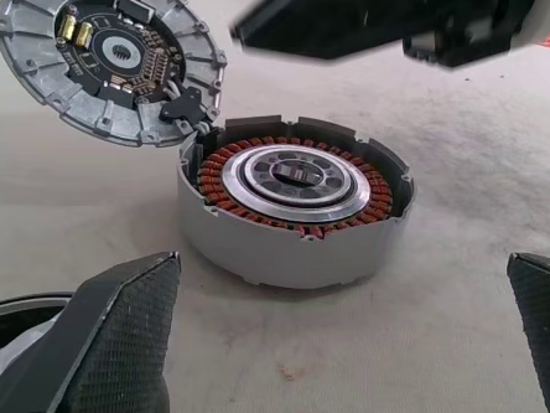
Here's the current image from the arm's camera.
Give three numbers, x, y, z, in cm: the position of the round copper-wound motor housing relative to the camera, with axes x right, y down, z forward.
=> (0.2, -0.9, 16.8)
Output the position of the lid relative to the camera: x, y, z in cm, axes x right, y down, z forward.
=> (-6.4, -6.4, 16.9)
